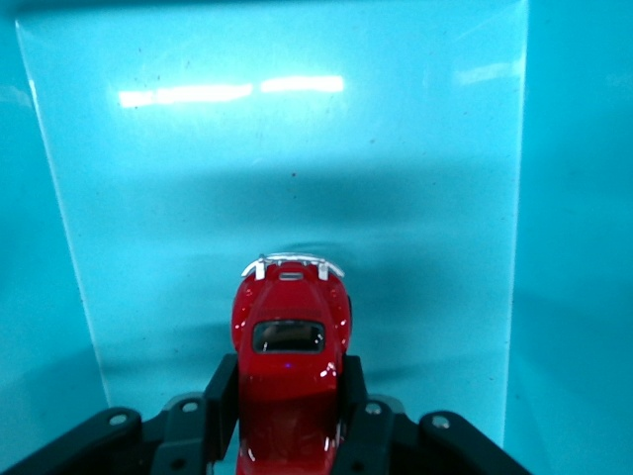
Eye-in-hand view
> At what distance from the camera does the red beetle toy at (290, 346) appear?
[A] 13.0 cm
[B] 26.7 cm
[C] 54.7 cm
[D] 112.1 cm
A
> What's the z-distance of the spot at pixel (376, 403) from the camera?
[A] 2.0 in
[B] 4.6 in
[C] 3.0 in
B
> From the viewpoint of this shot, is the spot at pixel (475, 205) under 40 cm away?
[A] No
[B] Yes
B
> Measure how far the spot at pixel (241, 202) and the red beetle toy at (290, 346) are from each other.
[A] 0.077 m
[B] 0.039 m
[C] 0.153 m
A
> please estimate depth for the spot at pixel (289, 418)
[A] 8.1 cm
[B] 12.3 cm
B
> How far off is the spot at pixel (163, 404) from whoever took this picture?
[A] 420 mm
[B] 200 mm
B
